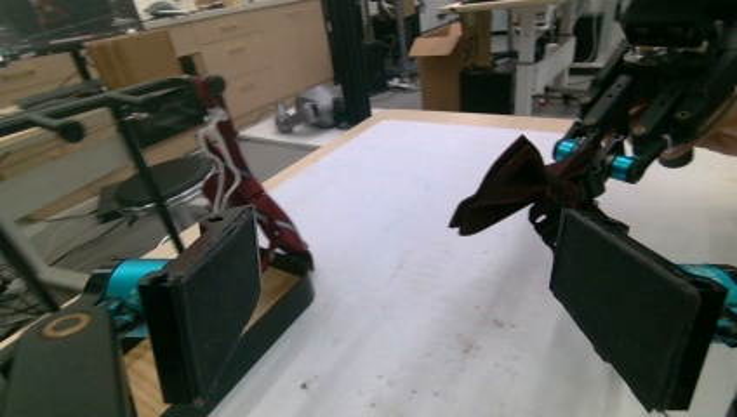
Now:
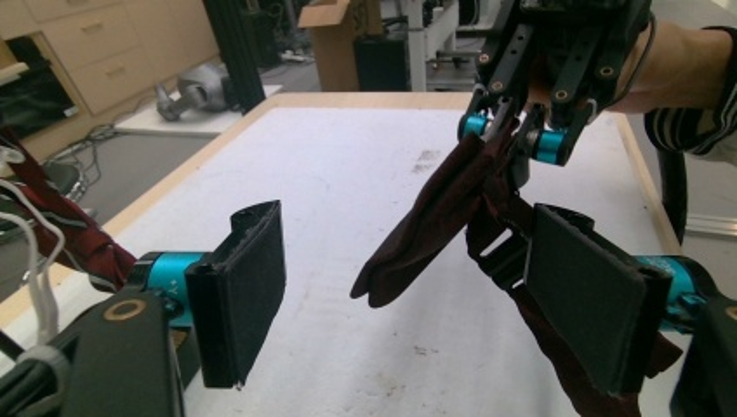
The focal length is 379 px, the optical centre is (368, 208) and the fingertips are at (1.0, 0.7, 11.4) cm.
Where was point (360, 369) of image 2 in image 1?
[442, 328]
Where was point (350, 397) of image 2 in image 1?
[431, 346]
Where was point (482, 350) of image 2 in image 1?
[558, 332]
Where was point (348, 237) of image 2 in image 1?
[442, 227]
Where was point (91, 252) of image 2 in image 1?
[250, 196]
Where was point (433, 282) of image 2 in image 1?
[518, 272]
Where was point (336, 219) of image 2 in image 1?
[433, 212]
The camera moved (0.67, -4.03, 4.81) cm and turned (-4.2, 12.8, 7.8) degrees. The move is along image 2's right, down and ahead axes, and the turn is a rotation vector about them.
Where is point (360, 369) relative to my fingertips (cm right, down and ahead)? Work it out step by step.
In image 1: (442, 328)
Lens distortion: small
Corrected for the turn = (442, 328) rotated by (4.2, -12.8, -7.8) degrees = (369, 291)
Shift in y = 291 − 369 = -78 px
Pixels from centre = 291 − 208 = 83 px
Depth = (focal length × move down − pixels from centre × move ahead) ÷ shift = (379 × (-4.03) − 83 × 4.81) ÷ (-78) = (-1527.37 − 399.23) ÷ (-78) = -1926.6 ÷ (-78) = 24.7 cm
Right of the camera = (x − centre x) × depth ÷ focal length = (360 − 368) × 24.7 ÷ 379 = -0.5 cm
Down from the camera = (y − centre y) × depth ÷ focal length = (369 − 208) × 24.7 ÷ 379 = 10.5 cm
Offset = (right, down, depth) − fingertips = (-0.5, 10.5, 24.7) − (1.0, 0.7, 11.4) = (-1.5, 9.8, 13.3) cm
Would the fingertips close on that exact spot? no
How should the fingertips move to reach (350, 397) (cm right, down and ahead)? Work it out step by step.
In image 1: (431, 346)
Lens distortion: small
Corrected for the turn = (431, 346) rotated by (4.2, -12.8, -7.8) degrees = (361, 310)
Shift in y = 310 − 397 = -87 px
Pixels from centre = 310 − 208 = 102 px
Depth = (focal length × move down − pixels from centre × move ahead) ÷ shift = (379 × (-4.03) − 102 × 4.81) ÷ (-87) = (-1527.37 − 490.62) ÷ (-87) = -2017.99 ÷ (-87) = 23.2 cm
Right of the camera = (x − centre x) × depth ÷ focal length = (350 − 368) × 23.2 ÷ 379 = -1.1 cm
Down from the camera = (y − centre y) × depth ÷ focal length = (397 − 208) × 23.2 ÷ 379 = 11.6 cm
Offset = (right, down, depth) − fingertips = (-1.1, 11.6, 23.2) − (1.0, 0.7, 11.4) = (-2.1, 10.9, 11.8) cm
Would the fingertips close on that exact spot? no
